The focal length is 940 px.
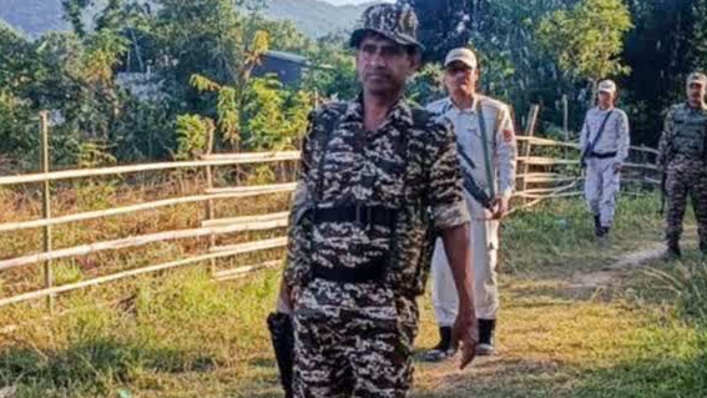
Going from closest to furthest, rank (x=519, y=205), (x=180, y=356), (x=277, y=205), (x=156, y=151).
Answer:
1. (x=180, y=356)
2. (x=277, y=205)
3. (x=519, y=205)
4. (x=156, y=151)

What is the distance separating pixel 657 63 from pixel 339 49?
900cm

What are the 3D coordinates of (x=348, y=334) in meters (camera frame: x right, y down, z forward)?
(-0.02, 0.37, 2.56)

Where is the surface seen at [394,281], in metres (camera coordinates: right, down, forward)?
(0.11, 0.22, 2.55)

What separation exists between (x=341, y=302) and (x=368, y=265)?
13 centimetres

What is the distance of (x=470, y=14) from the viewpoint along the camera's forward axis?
96.1 ft

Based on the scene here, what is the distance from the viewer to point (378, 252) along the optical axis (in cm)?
253

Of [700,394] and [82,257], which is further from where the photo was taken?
[82,257]

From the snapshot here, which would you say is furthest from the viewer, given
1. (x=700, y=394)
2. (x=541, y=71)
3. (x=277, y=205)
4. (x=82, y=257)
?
(x=541, y=71)

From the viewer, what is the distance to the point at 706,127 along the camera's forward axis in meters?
7.80

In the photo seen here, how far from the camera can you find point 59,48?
22411 millimetres

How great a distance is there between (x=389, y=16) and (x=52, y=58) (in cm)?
2095

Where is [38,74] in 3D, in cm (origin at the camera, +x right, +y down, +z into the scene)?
(-737, -294, 2141)

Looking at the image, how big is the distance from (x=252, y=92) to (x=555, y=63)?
8548 mm

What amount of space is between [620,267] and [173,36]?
62.3 ft

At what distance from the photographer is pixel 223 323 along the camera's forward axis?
574 cm

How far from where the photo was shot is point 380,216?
253 centimetres

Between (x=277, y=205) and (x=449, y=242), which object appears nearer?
(x=449, y=242)

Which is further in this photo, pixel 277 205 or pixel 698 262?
pixel 277 205

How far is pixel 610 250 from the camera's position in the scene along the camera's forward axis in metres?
9.14

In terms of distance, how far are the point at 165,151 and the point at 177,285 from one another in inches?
547

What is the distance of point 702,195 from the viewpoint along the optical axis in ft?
25.9

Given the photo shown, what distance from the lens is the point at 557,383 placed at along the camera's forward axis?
15.1ft
